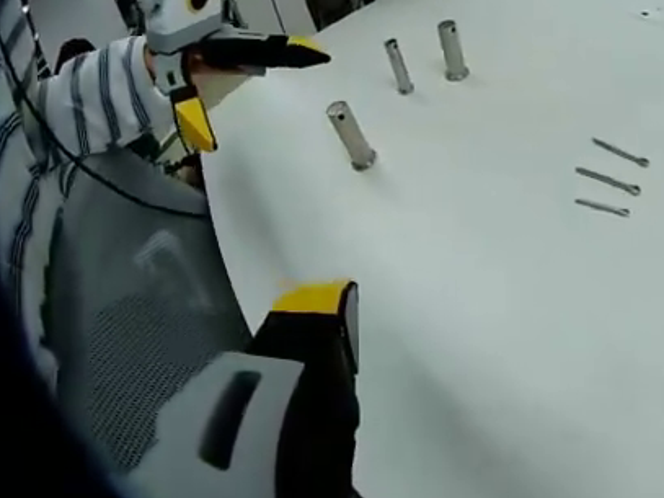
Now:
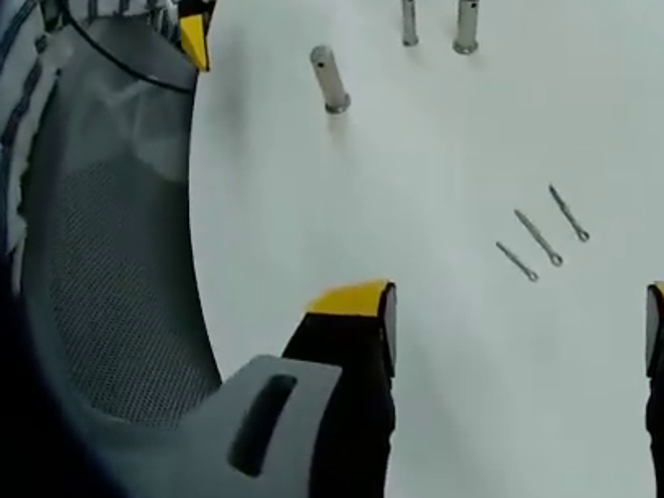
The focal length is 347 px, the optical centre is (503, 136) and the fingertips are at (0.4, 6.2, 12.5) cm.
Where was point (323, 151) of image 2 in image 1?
[369, 201]
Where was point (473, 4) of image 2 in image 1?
[453, 29]
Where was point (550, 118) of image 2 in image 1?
[561, 94]
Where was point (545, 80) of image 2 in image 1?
[540, 72]
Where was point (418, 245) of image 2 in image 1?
[506, 236]
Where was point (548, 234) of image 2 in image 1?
[614, 174]
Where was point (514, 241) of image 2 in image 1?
[589, 192]
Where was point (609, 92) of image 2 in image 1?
[597, 59]
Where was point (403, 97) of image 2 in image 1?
[424, 130]
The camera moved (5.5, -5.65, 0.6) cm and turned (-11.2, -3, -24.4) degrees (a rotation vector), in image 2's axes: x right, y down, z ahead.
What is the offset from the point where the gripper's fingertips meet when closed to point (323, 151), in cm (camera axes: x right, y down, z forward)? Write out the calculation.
Same point in image 1: (369, 201)
Lens distortion: noticeable, but triangulation still works here
Corrected for the turn = (369, 201) rotated by (11.2, 3, 24.4) degrees = (389, 78)
Shift in y = 78 - 151 = -73 px
Pixels from centre = 78 - 136 = -58 px
Depth = (focal length × move down - pixels from centre × move ahead) / shift = (347 × (-5.65) - (-58) × 0.6) / (-73) = (-1960.55 - (-34.8)) / (-73) = -1925.75 / (-73) = 26.4 cm
Right of the camera ≈ -15.1 cm
Down from the camera ≈ 1.3 cm
Offset = (right, down, depth) - fingertips = (-15.1, 1.3, 26.4) - (0.4, 6.2, 12.5) = (-15.5, -4.9, 13.9) cm
Between the fingers? no
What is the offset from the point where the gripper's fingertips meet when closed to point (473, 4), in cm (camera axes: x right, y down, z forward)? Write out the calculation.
Same point in image 1: (453, 29)
Lens distortion: small
Corrected for the turn = (453, 29) rotated by (11.2, 3, 24.4) degrees = (535, -57)
Shift in x = 535 - 473 = 62 px
Pixels from centre = 535 - 503 = 32 px
Depth = (focal length × move right - pixels from centre × move ahead) / shift = (347 × 5.5 - 32 × 0.6) / 62 = (1908.5 - 19.2) / 62 = 1889.3 / 62 = 30.5 cm
Right of the camera ≈ -2.8 cm
Down from the camera ≈ -12.2 cm
Offset = (right, down, depth) - fingertips = (-2.8, -12.2, 30.5) - (0.4, 6.2, 12.5) = (-3.2, -18.4, 18.0) cm
Between the fingers? no
